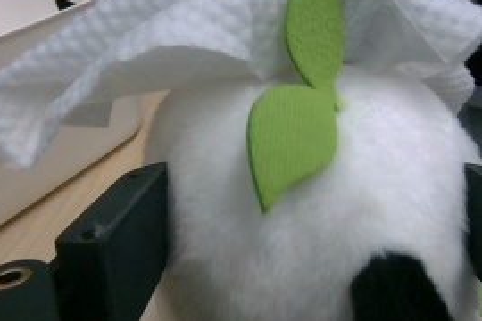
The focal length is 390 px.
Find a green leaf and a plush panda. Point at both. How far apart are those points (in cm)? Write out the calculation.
Green leaf: pixel (291, 132), depth ≈ 7.7 cm
Plush panda: pixel (318, 282), depth ≈ 7.2 cm
Gap across the image ≈ 2.9 cm
Depth gap = 7.7 − 7.2 = 0.5 cm
Distance = √(gap across the image² + depth gap²) = √(2.9² + 0.5²) = 2.9 cm
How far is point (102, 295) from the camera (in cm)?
6.6
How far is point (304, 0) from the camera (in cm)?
10.3
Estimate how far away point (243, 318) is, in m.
0.075
